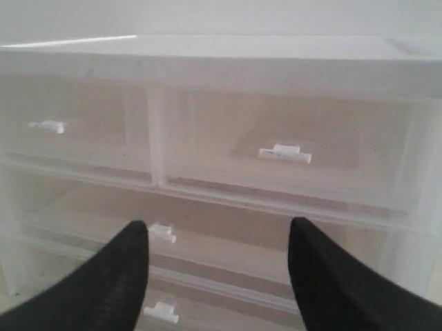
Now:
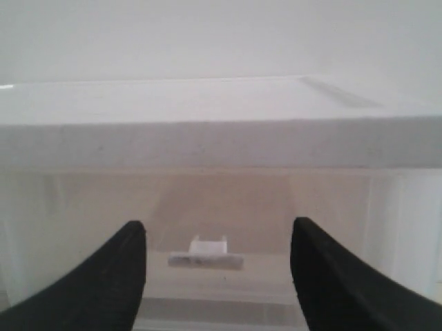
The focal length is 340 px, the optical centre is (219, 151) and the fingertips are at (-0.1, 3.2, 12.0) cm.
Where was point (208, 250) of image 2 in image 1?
[286, 150]
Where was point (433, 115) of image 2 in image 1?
out of view
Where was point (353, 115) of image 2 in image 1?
[404, 58]
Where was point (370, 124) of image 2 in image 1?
[416, 64]
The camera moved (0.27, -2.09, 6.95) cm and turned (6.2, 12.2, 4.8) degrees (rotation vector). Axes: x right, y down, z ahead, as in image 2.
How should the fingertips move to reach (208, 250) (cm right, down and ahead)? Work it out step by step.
In image 1: (286, 150)
Lens distortion: small
With the camera's turn undone = (286, 150) rotated by (-6.2, -12.2, -4.8) degrees = (214, 184)
Disparity in y = 184 - 250 = -66 px
Pixels from centre = 184 - 151 = 33 px
Depth = (focal length * move down - pixels from centre * move ahead) / disparity = (340 * (-2.09) - 33 * 6.95) / (-66) = (-710.6 - 229.35) / (-66) = -939.95 / (-66) = 14.2 cm
Right of the camera = (x - centre x) * depth / focal length = (208 - 219) * 14.2 / 340 = -0.5 cm
Down from the camera = (y - centre y) * depth / focal length = (250 - 151) * 14.2 / 340 = 4.1 cm
Offset = (right, down, depth) - fingertips = (-0.5, 4.1, 14.2) - (-0.1, 3.2, 12.0) = (-0.4, 0.9, 2.2) cm
Would the fingertips close on that exact spot? no
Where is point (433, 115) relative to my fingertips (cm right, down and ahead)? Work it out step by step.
In image 1: out of view, so can't triangulate
Estimated depth: about 11.7 cm
Right of the camera = (x - centre x) * depth / focal length = (433 - 219) * 11.7 / 340 = 7.4 cm
Down from the camera = (y - centre y) * depth / focal length = (115 - 151) * 11.7 / 340 = -1.2 cm
Offset = (right, down, depth) - fingertips = (7.4, -1.2, 11.7) - (-0.1, 3.2, 12.0) = (7.5, -4.4, -0.3) cm
Would the fingertips close on that exact spot? no
